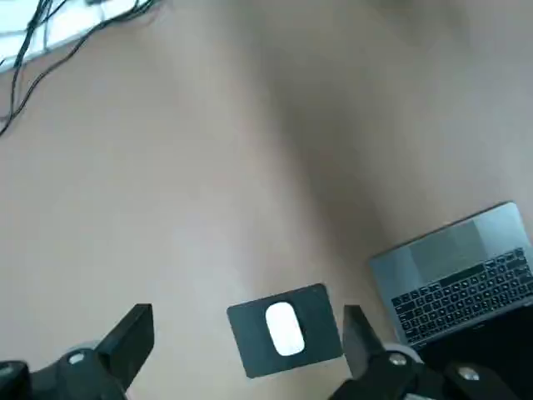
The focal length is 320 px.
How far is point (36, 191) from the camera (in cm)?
64.5
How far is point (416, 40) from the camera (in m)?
0.597
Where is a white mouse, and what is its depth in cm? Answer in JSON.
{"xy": [283, 327], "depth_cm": 65.4}
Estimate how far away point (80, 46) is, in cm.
61.5
